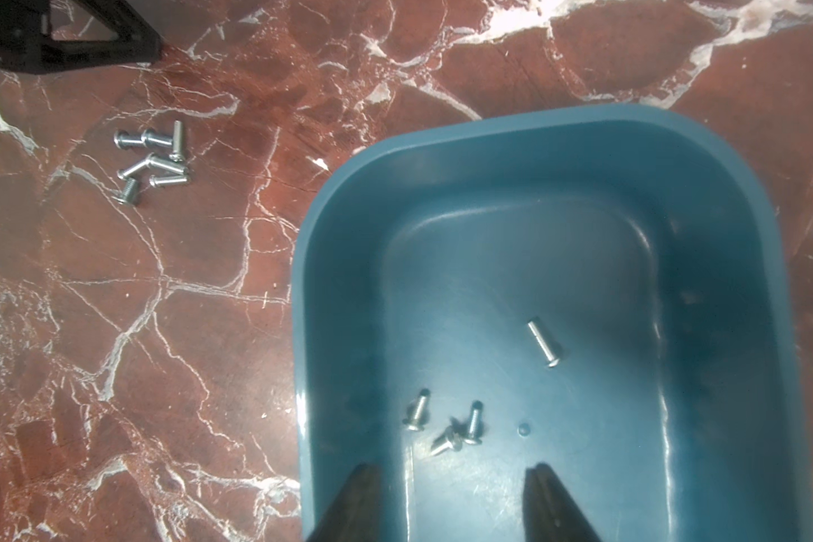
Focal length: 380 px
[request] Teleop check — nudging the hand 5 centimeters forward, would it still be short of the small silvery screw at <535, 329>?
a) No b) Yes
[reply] b)
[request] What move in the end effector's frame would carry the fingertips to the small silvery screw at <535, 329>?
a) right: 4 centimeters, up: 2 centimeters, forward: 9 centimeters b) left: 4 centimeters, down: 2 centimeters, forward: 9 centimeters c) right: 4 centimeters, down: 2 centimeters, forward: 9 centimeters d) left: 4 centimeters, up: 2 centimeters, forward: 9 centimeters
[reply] c)
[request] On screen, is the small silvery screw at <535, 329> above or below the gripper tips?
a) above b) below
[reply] a)
